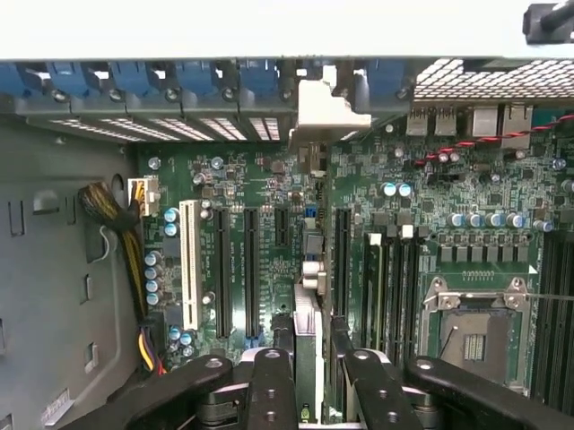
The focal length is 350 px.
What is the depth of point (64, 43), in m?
0.083
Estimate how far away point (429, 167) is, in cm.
23.3
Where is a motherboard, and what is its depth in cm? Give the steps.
Position in the image: (423, 228)
Edges: (145, 230), (556, 261)
Size in the image = sqrt((556 - 145)^2 + (261 - 230)^2) = 412 px
Real size: about 28.0 cm
Distance from the camera = focal length * real size / size in the image = 350 * 28.0 / 412 = 23.8 cm
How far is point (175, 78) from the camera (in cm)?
12.1
